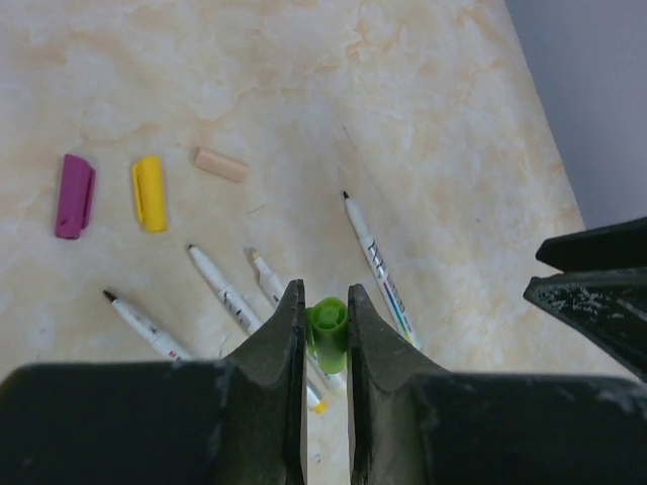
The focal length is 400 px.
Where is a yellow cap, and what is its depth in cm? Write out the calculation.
Pixel: (147, 172)
Edges: (145, 157), (154, 231)
Span in pixels = √((154 − 145)² + (231 − 157)²) = 75 px
Real span ≈ 4.1 cm
Depth = focal length × real span ÷ span in pixels = 400 × 4.1 ÷ 75 = 21.9 cm
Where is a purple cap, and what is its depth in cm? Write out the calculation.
Pixel: (77, 181)
Edges: (70, 239), (81, 158)
Span in pixels = √((81 − 70)² + (239 − 158)²) = 82 px
Real span ≈ 4.1 cm
Depth = focal length × real span ÷ span in pixels = 400 × 4.1 ÷ 82 = 20.0 cm
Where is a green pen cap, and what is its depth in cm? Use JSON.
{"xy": [327, 317], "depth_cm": 12.7}
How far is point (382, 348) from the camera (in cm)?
8.6
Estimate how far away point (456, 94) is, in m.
0.367
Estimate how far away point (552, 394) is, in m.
0.033
